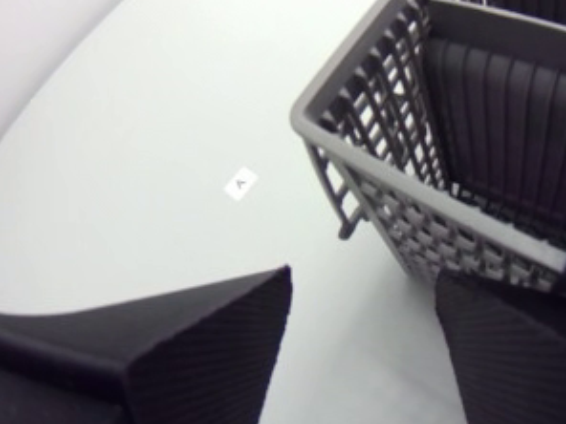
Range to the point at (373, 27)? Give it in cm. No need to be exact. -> approximately 11 centimeters
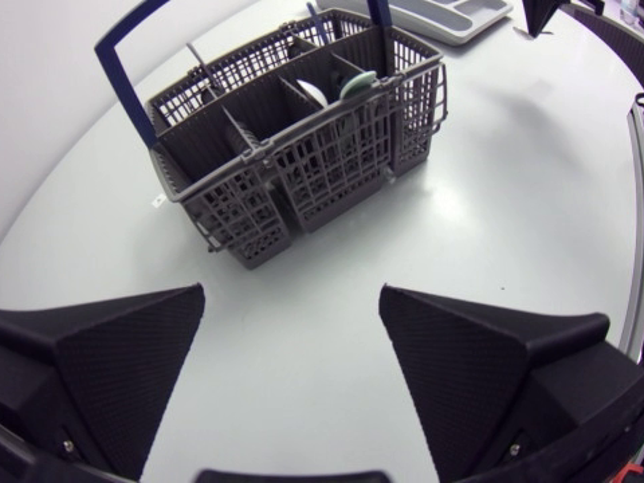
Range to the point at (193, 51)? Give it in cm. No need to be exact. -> approximately 21 centimeters
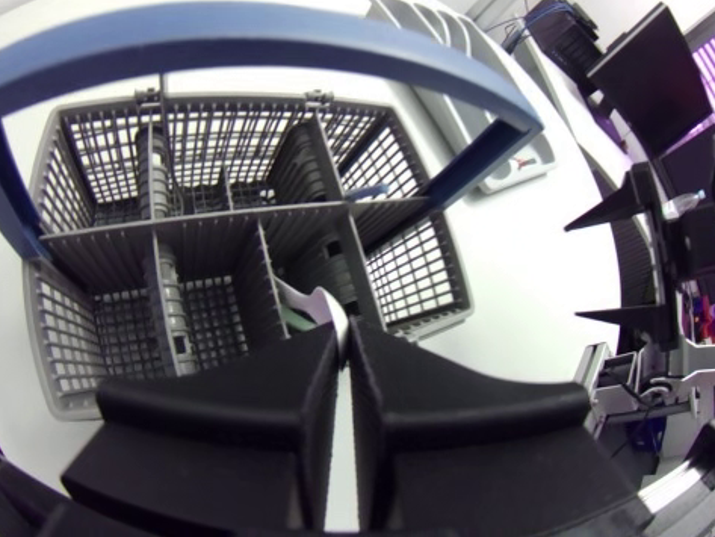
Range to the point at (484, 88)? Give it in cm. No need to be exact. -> approximately 9 centimeters
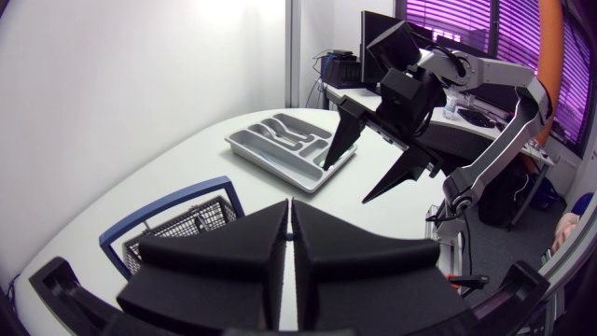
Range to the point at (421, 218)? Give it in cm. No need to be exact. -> approximately 45 centimeters
